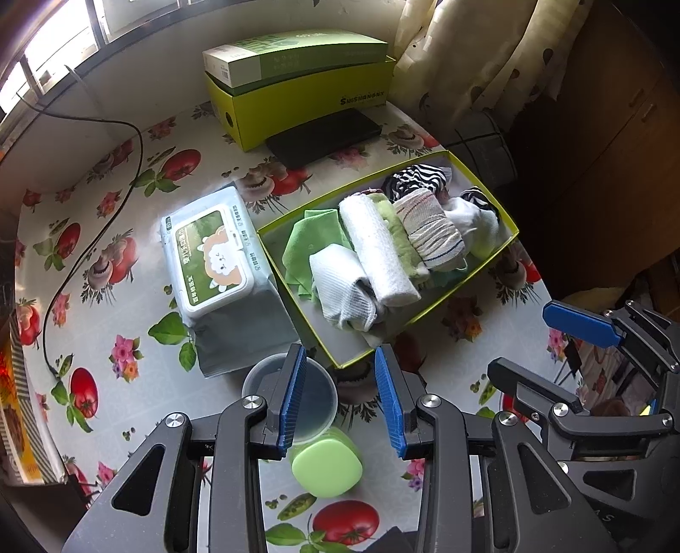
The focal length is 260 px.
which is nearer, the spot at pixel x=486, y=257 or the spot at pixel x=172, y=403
the spot at pixel x=172, y=403

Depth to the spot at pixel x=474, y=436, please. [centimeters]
approx. 6.3 centimetres

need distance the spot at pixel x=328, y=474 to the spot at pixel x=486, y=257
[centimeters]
approx. 27.5 centimetres

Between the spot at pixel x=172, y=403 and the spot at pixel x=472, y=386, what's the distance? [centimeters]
approx. 32.0 centimetres

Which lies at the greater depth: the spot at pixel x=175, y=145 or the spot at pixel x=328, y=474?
the spot at pixel x=175, y=145

